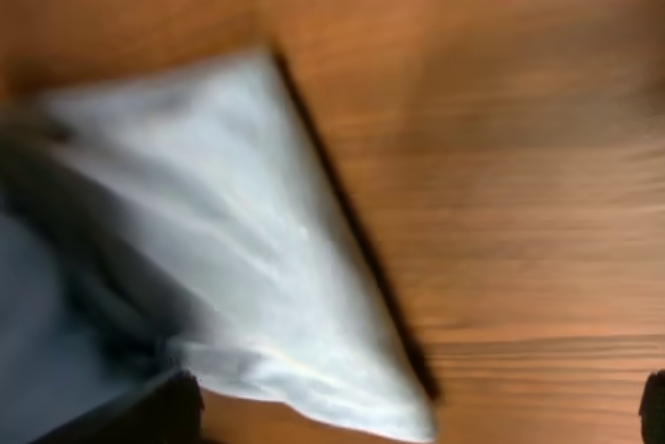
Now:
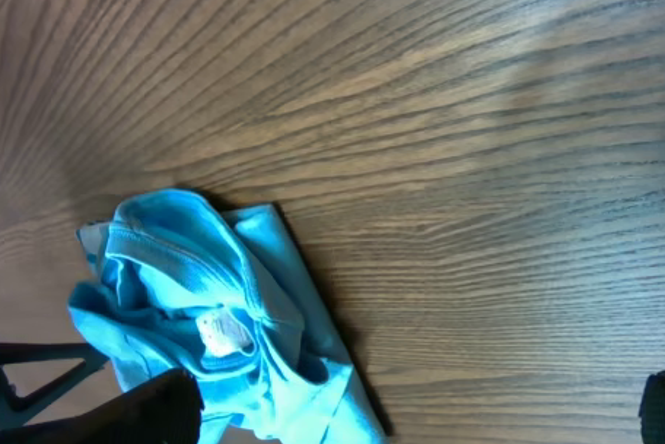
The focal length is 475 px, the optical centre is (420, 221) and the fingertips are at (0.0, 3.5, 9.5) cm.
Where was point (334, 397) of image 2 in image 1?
[362, 365]
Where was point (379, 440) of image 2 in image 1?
[426, 412]
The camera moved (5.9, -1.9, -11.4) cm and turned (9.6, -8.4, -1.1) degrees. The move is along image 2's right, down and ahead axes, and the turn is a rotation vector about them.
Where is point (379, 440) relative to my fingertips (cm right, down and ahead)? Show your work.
Same point in image 1: (426, 412)
Lens distortion: small
With the camera's turn undone = (426, 412) rotated by (-9.6, 8.4, 1.1) degrees = (495, 516)
Parallax in x = 495 − 379 = 116 px
Pixels from centre = 495 − 420 = 75 px
Depth = (focal length × move right − pixels from centre × move ahead) ÷ parallax = (475 × 5.9 − 75 × (-11.4)) ÷ 116 = (2802.5 − (-855)) ÷ 116 = 3657.5 ÷ 116 = 31.5 cm
Right of the camera = (x − centre x) × depth ÷ focal length = (379 − 420) × 31.5 ÷ 475 = -2.7 cm
Down from the camera = (y − centre y) × depth ÷ focal length = (440 − 221) × 31.5 ÷ 475 = 14.5 cm
From the fingertips = (right, down, depth) − fingertips = (-2.7, 14.5, 31.5) − (0.0, 3.5, 9.5) = (-2.7, 11.0, 22.0) cm
Between the fingers? no
